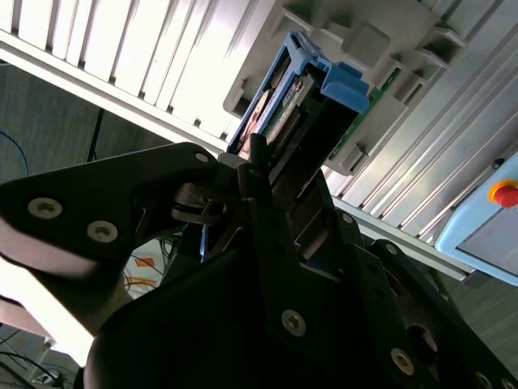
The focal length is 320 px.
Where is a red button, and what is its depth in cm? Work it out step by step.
Pixel: (506, 196)
Edge pixels: (506, 185), (506, 207)
Size in pixels = 207 - 185 = 22 px
Actual size ~ 2.9 cm
Distance = focal length * actual size / size in pixels = 320 * 2.9 / 22 = 42.2 cm
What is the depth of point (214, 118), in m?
0.432
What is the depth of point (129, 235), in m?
0.074
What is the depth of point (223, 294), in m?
0.074
